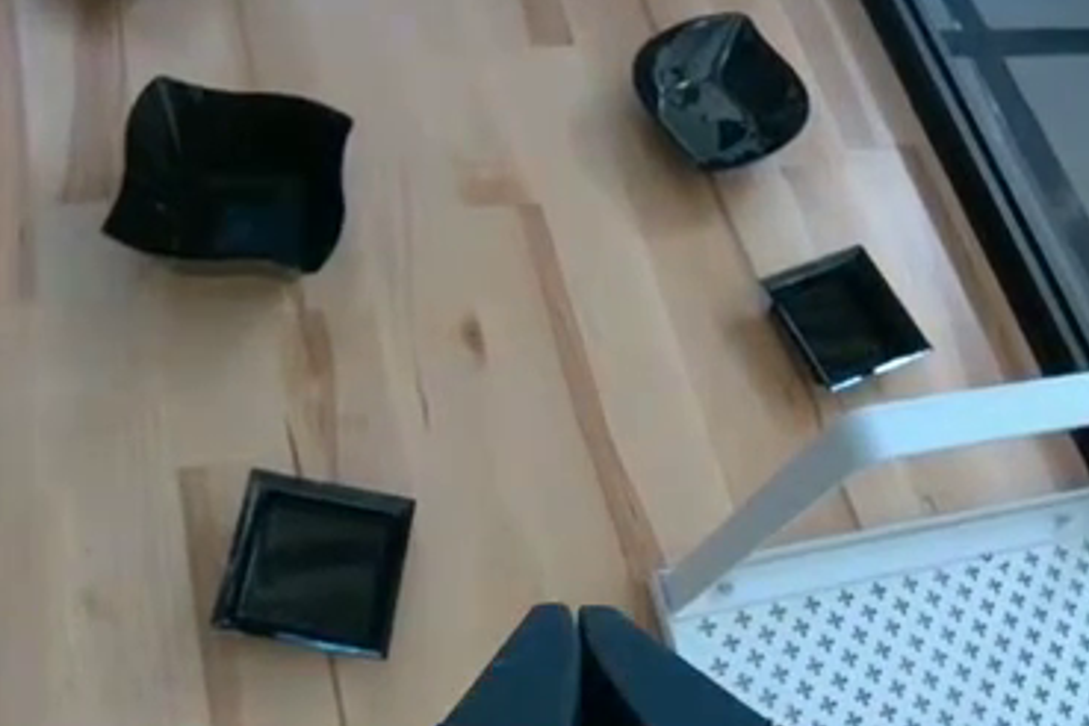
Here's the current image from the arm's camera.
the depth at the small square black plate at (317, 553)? around 13.9 in
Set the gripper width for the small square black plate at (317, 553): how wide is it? around 2.4 in
